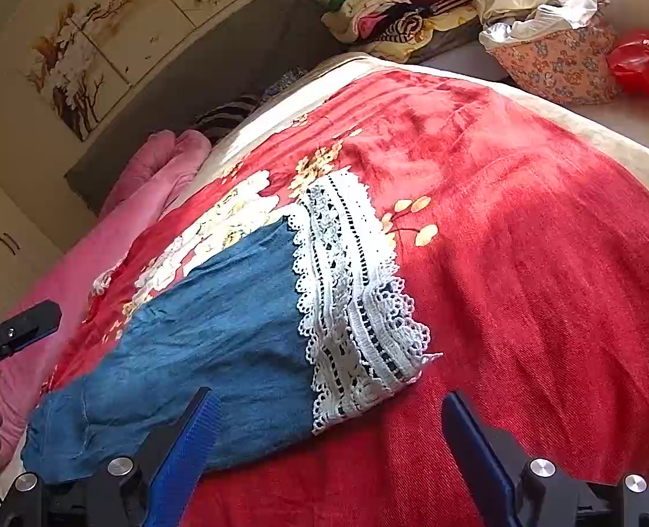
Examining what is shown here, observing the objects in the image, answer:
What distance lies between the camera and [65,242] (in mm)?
2631

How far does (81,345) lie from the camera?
1.821 ft

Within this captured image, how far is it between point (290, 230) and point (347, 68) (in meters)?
1.000

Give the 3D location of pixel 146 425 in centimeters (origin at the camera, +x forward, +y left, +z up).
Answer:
(23.1, 13.9, -12.1)

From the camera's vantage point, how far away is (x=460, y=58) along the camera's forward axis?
1.306m

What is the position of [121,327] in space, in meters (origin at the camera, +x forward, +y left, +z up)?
(0.471, 0.306, -0.089)

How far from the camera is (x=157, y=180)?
113.2cm

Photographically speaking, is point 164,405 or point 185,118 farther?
point 185,118

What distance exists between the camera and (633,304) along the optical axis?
111mm

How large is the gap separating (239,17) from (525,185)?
226.6cm

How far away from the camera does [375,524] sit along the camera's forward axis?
11.6 cm

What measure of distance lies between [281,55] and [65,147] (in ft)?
6.001

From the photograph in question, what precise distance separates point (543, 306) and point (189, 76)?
2.367 metres

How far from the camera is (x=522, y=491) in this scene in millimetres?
58

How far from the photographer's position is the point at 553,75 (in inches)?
38.97

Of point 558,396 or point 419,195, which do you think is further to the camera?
point 419,195

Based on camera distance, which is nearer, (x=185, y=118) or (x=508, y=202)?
(x=508, y=202)
